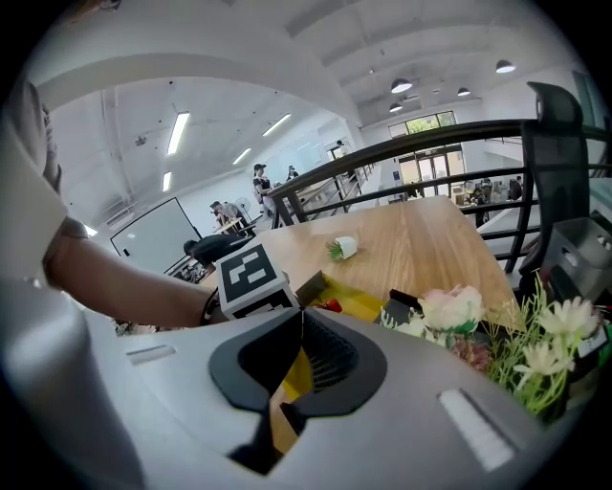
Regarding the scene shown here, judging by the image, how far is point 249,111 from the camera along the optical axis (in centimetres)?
317.7

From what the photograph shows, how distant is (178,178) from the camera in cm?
391.2

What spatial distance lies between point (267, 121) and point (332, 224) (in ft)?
17.19

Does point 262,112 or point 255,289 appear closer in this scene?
point 255,289

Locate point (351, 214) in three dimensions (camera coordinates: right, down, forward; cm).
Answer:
(21.7, -12.1, 67.8)

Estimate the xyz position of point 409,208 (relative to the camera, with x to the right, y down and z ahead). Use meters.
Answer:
(0.401, -0.123, 0.487)

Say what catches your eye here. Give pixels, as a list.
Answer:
- box (288, 378)

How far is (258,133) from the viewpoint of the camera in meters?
4.35

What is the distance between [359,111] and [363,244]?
693.4cm

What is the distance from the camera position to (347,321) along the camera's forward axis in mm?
82

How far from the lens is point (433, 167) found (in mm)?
4557

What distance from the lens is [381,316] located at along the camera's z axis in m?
0.17

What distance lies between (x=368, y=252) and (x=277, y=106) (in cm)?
521.9

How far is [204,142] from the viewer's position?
3429 mm

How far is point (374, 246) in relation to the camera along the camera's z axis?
15.83 inches

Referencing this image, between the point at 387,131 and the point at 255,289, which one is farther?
the point at 387,131

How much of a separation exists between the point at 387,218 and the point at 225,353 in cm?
57.9

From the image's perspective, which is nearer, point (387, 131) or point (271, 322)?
point (271, 322)
